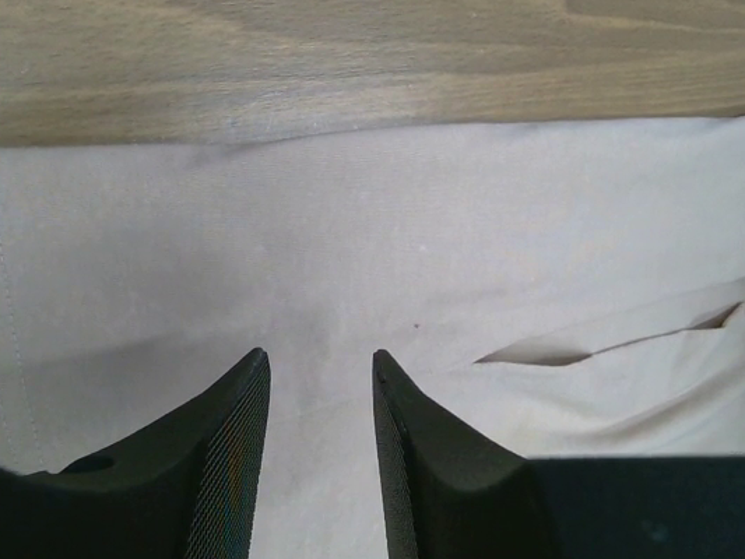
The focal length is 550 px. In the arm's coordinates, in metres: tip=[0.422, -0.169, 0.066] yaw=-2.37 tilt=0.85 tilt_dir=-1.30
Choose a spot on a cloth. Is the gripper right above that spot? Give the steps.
Cloth: pixel (555, 274)
Spot straight below the gripper: (258, 327)
Offset right in the image: about 0.145 m
Offset up in the image: about 0.010 m
Image right, in the arm's axes = (cos(yaw), sin(yaw)) = (cos(-2.37), sin(-2.37)) = (-0.717, -0.697)
Image up, in the arm's axes = (-sin(yaw), cos(yaw)) = (0.697, -0.717)
Move = offset right * image right + offset up * image up = 0.145 * (-0.717, -0.697) + 0.010 * (0.697, -0.717) = (-0.097, -0.108) m
New position = tip + move = (0.422, -0.169) + (-0.097, -0.108) = (0.325, -0.277) m
Distance to move = sqrt((-0.097)^2 + (-0.108)^2) = 0.145 m
Lined up (within 0.02 m)? 0.145 >= 0.02, so no
